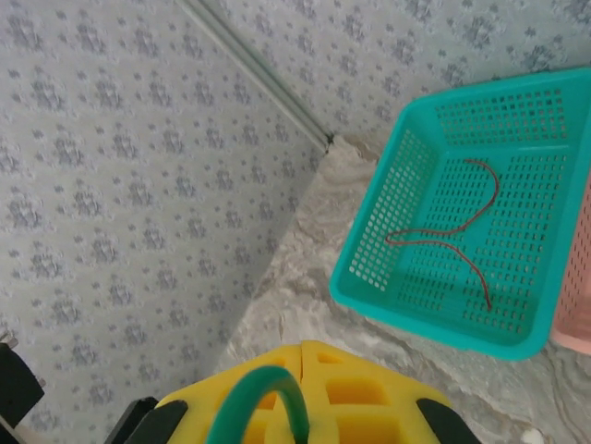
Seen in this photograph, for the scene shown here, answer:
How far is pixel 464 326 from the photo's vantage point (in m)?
0.46

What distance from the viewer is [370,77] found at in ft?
2.13

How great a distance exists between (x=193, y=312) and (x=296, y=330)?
0.24 metres

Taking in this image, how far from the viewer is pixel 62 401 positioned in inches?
24.01

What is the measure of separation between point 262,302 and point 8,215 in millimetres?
448

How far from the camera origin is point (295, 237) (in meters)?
0.77

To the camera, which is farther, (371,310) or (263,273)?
(263,273)

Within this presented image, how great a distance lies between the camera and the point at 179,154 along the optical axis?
2.262 feet

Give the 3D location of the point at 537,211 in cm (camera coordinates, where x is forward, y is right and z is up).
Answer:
(47.0, 31.7, 1.5)

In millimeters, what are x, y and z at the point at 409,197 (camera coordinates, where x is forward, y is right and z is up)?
(582, 182, 40)

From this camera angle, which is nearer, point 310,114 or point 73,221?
point 73,221

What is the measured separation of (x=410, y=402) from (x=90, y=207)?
25.84 inches

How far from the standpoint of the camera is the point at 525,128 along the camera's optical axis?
506 mm

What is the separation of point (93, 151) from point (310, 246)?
42.2 cm

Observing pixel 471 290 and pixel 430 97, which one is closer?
pixel 471 290

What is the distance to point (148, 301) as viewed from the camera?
2.247 feet

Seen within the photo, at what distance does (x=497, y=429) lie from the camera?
0.39m
